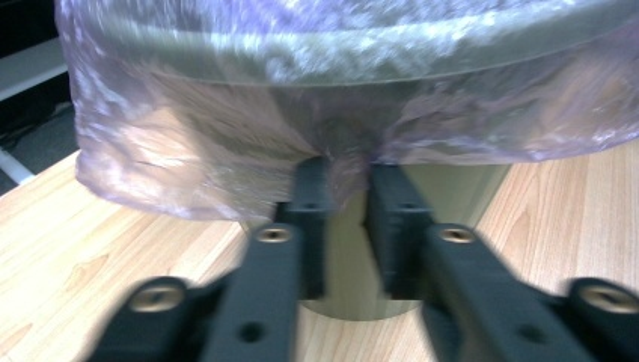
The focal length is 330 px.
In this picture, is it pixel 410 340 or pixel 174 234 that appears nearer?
pixel 410 340

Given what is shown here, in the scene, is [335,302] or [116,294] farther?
[116,294]

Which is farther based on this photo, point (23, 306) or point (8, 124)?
point (8, 124)

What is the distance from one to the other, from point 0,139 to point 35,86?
1.012 feet

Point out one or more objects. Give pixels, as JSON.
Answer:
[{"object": "bag", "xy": [226, 151]}]

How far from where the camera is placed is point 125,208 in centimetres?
32.2

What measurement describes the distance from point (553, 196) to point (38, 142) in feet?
6.785

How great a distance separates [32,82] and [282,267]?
6.550 feet

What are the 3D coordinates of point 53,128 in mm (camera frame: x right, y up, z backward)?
(-1374, 270, -1674)

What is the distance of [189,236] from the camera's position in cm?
29.1

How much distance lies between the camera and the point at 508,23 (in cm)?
7.1

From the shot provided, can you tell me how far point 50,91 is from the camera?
1725 mm

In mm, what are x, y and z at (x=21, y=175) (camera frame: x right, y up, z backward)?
(-1260, 23, -1373)

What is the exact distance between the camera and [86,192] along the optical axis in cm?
34.6

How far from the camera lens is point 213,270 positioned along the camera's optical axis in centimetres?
26.2

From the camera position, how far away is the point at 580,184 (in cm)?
29.2

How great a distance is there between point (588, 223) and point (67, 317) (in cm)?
41.5

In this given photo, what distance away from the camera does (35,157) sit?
1.502 m
